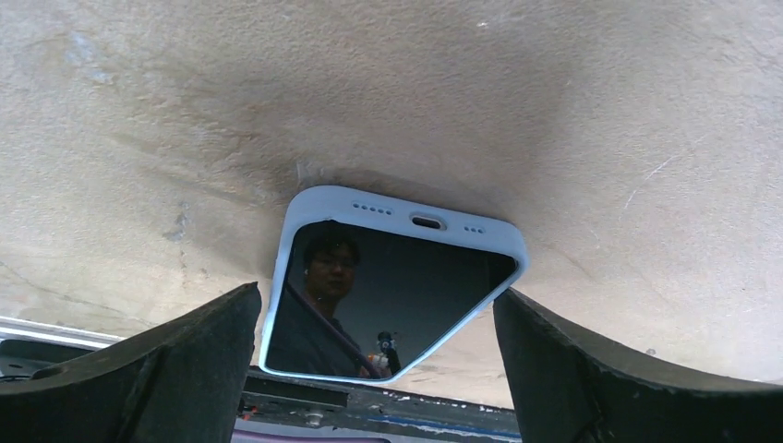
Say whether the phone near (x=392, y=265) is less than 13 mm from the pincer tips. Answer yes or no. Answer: No
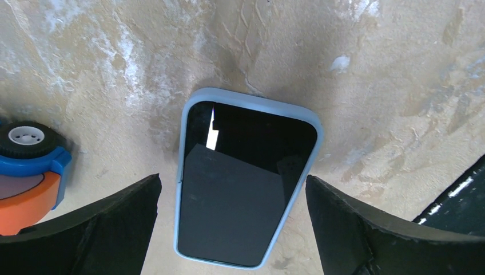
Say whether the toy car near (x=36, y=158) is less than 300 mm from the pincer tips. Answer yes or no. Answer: Yes
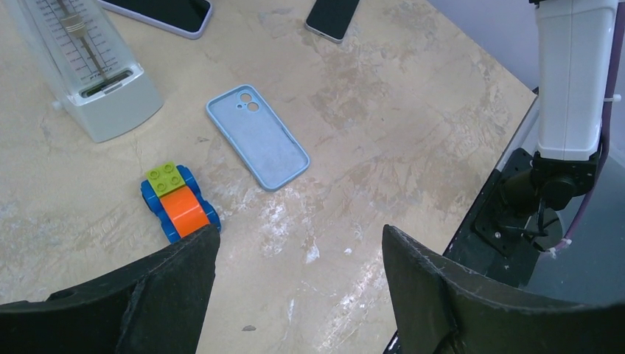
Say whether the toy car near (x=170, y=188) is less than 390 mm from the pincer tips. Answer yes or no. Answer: Yes
